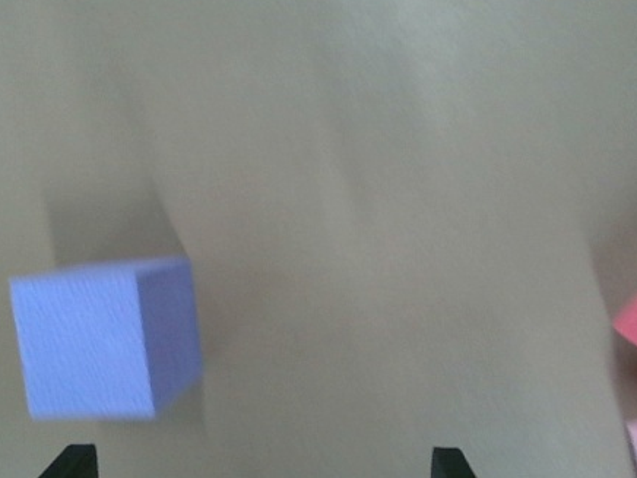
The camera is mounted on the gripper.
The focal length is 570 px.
**is the spot at pixel (276, 3) closer than 20 inches to the camera
Reply YES or NO.**
YES

**Which is farther out, the loose purple cube @ (105, 338) or the spot at pixel (412, 269)?**
the spot at pixel (412, 269)

**If I drew a straight line from the spot at pixel (197, 88) to the loose purple cube @ (105, 338), how long would it be?**
around 5.0 inches

**Between the spot at pixel (412, 269) and the spot at pixel (452, 367), how far is it?**
around 2.0 inches

**Roughly how far is the spot at pixel (276, 3) from the spot at pixel (303, 474) in the actual scene?**
around 9.2 inches

